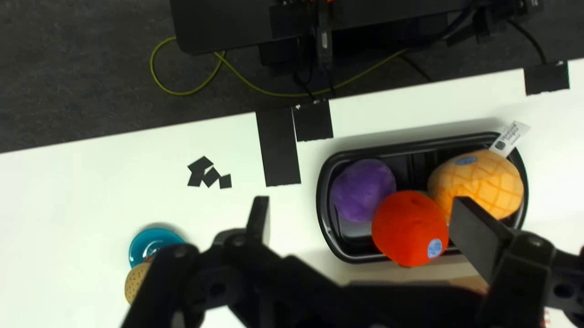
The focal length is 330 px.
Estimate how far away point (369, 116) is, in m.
0.445
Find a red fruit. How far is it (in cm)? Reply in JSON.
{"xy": [408, 228], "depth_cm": 34.0}
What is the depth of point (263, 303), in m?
0.096
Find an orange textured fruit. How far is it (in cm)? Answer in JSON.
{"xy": [478, 182], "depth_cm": 35.4}
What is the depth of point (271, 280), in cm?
8.9
